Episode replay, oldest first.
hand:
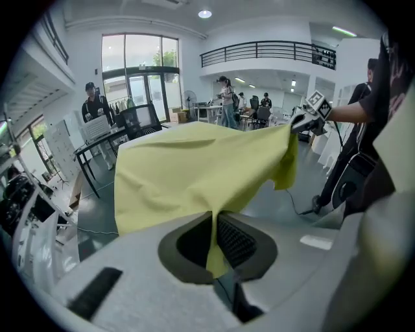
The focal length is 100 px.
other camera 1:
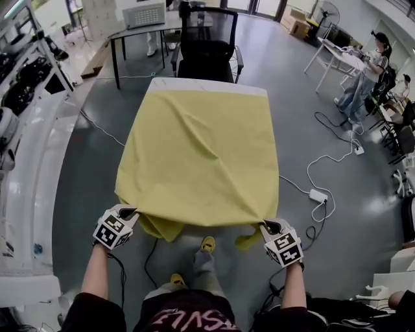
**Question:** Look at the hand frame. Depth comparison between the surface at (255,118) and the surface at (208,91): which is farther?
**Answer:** the surface at (208,91)

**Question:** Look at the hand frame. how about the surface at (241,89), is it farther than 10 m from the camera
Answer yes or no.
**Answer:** no

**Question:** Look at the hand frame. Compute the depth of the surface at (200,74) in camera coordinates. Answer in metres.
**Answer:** about 4.29 m

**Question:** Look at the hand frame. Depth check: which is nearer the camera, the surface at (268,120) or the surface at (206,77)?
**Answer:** the surface at (268,120)

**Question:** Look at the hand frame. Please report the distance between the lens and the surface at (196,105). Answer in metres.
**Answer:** about 4.48 m

